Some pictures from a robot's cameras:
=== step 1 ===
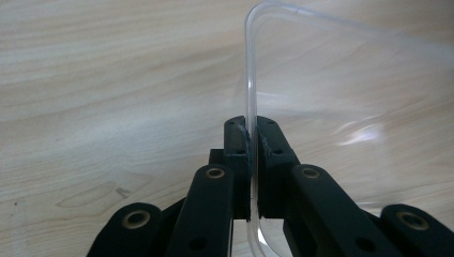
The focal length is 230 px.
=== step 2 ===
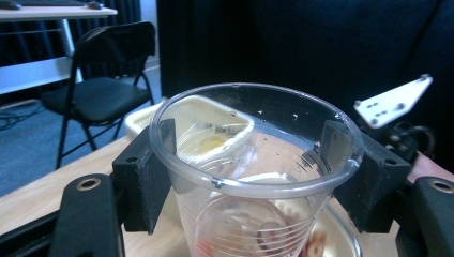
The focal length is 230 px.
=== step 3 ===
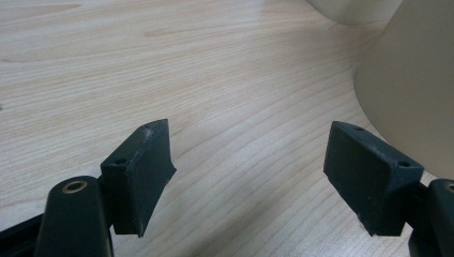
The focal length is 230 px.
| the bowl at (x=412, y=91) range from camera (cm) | 14.1 |
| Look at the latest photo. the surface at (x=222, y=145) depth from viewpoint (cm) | 13.9 |
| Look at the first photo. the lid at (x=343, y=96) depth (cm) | 19.9 |
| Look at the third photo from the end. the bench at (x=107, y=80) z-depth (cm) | 17.7 |
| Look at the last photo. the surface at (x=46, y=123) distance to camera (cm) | 12.9 |
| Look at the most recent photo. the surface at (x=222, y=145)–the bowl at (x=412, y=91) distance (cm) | 12.0 |
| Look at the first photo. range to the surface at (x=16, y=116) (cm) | 16.2 |
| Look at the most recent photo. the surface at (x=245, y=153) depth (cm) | 13.8 |
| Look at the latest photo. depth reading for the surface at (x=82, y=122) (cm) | 13.3 |
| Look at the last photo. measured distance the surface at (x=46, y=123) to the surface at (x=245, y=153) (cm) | 11.4 |
